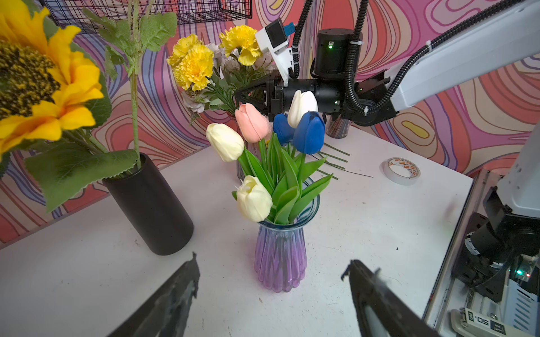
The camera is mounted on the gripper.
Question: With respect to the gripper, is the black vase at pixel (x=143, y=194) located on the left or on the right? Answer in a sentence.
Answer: Horizontally, the black vase at pixel (x=143, y=194) is offset from the gripper to the left.

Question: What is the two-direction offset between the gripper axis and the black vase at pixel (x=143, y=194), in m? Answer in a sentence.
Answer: To line the gripper up with the black vase at pixel (x=143, y=194) in its own frame, it should move 0.214 m left and 0.095 m down.

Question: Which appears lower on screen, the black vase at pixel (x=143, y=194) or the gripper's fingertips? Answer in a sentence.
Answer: The gripper's fingertips are lower in the image.

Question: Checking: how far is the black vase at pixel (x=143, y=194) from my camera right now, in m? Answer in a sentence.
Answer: The black vase at pixel (x=143, y=194) sits 0.316 m from the camera.

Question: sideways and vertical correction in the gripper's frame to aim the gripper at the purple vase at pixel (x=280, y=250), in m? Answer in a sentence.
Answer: Aligning the claw with the purple vase at pixel (x=280, y=250) in the gripper's own frame takes 0.014 m right and 0.147 m down.

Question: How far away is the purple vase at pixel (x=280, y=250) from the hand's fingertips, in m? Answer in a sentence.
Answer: From the fingertips, the distance to the purple vase at pixel (x=280, y=250) comes to 0.201 m.

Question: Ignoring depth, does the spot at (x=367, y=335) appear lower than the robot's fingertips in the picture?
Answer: Yes.

